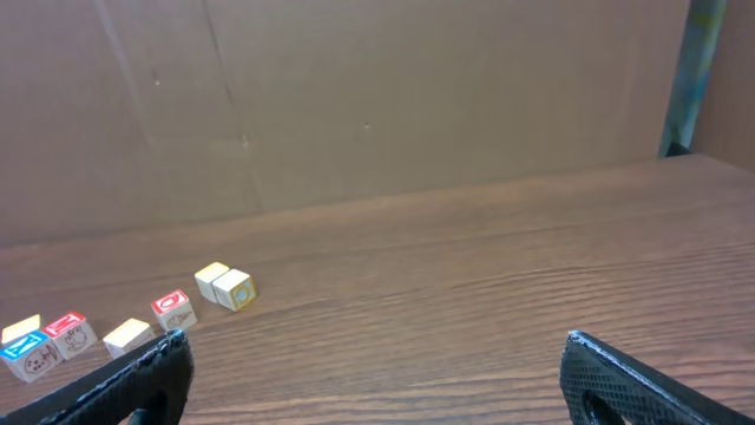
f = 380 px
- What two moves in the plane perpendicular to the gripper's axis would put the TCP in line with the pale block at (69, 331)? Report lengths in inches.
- left by 11.9 in, then down by 7.6 in
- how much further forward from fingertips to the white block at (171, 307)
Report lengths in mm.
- about 236 mm
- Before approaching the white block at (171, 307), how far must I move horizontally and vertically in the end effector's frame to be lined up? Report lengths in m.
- left by 0.207 m, then down by 0.177 m
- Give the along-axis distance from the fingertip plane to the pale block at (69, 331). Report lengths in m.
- about 0.217 m
